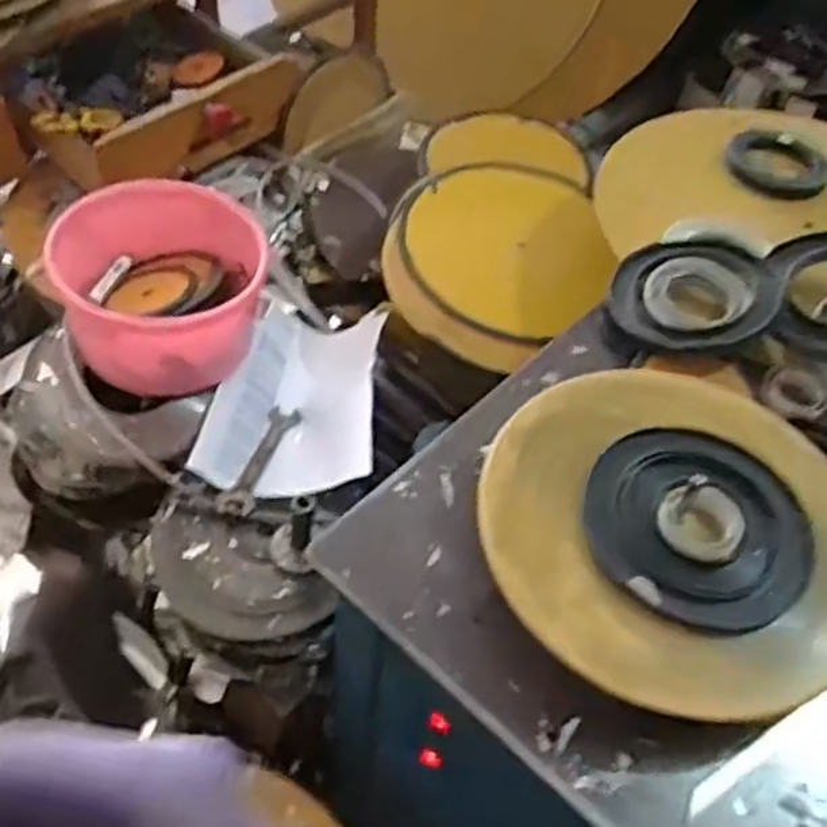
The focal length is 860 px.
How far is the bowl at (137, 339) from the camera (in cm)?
93.6
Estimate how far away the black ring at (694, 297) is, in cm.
83.6
